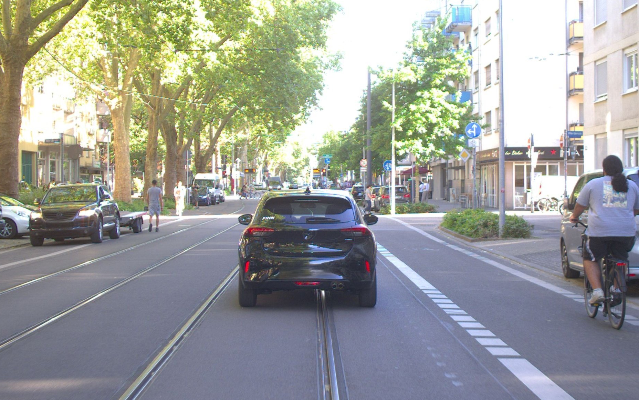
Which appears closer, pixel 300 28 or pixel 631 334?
pixel 631 334

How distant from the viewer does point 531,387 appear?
9133mm

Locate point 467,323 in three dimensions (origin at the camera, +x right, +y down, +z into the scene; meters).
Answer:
(1.66, 1.38, 13.30)

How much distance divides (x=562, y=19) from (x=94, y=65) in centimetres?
2524

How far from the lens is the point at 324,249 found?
1364cm

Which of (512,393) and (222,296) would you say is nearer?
(512,393)

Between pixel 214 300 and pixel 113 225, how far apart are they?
17.9 metres

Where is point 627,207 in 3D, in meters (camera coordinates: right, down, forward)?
(3.31, 0.08, 12.66)

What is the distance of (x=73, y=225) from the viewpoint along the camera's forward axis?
32.0 meters

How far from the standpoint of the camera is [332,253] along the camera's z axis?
13.6 meters

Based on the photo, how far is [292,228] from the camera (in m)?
13.7

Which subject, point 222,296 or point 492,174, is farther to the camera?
point 492,174

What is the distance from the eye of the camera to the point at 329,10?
70.7m

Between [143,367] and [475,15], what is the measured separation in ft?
229

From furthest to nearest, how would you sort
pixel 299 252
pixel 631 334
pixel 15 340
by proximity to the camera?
1. pixel 299 252
2. pixel 631 334
3. pixel 15 340

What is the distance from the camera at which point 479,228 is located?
3568 cm

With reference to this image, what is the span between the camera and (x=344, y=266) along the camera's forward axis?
13636 mm

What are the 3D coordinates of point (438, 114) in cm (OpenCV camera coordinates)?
(625, -444, 6185)

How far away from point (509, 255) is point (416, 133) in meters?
35.8

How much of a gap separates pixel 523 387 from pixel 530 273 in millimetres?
13018

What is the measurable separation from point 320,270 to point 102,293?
14.1 ft

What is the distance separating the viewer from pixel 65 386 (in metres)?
8.90

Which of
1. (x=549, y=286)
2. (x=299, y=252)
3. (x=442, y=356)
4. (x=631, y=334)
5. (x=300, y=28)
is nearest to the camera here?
(x=442, y=356)
